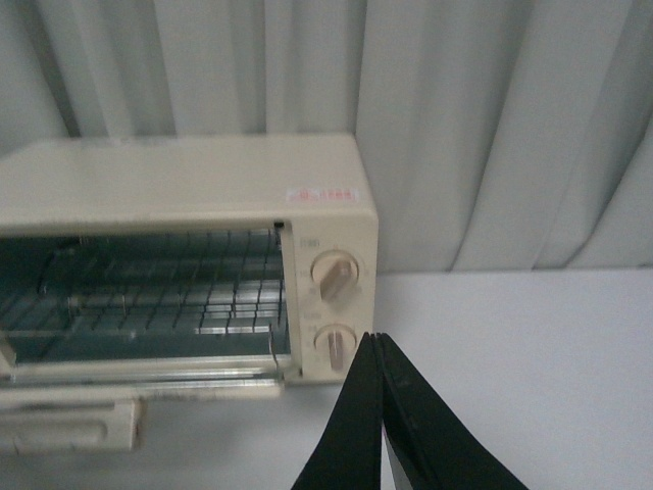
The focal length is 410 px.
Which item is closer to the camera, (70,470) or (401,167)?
(70,470)

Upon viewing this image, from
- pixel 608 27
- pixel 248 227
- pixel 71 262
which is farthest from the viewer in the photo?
pixel 71 262

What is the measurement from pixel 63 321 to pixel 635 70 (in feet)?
2.16

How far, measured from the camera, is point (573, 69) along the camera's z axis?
1.288 feet

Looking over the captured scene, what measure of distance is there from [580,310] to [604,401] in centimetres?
14.2

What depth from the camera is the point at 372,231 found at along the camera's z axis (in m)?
0.30

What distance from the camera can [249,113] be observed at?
44.3 centimetres

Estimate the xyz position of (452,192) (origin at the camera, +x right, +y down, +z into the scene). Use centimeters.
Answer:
(15.3, -7.0, 49.7)

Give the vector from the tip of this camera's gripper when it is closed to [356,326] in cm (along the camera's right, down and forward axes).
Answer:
(1.7, 4.3, 24.8)

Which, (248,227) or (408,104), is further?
(408,104)

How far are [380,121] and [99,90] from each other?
0.958 ft

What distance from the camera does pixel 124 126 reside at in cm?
44.1

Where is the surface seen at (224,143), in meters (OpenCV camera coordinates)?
(-0.108, -0.112, 0.428)

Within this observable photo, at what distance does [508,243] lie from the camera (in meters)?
0.53

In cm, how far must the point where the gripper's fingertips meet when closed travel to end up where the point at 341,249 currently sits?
20.5

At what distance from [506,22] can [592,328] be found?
35.9 cm

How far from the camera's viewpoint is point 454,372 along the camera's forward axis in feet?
1.41

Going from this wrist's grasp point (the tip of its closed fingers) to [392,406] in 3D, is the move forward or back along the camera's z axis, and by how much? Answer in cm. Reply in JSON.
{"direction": "back", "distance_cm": 2.3}

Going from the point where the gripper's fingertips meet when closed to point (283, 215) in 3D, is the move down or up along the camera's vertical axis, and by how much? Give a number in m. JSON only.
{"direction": "up", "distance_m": 0.047}

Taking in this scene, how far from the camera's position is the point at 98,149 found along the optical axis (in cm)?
41.5

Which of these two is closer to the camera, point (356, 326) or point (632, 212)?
point (356, 326)

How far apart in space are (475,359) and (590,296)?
216 millimetres

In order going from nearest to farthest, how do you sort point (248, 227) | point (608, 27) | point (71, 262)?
point (248, 227)
point (608, 27)
point (71, 262)

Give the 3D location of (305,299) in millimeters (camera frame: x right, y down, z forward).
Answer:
(-17, 40, 329)

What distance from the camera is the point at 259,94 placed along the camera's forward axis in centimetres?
43.5

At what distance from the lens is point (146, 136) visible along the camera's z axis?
45.4 centimetres

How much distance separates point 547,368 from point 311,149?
13.45 inches
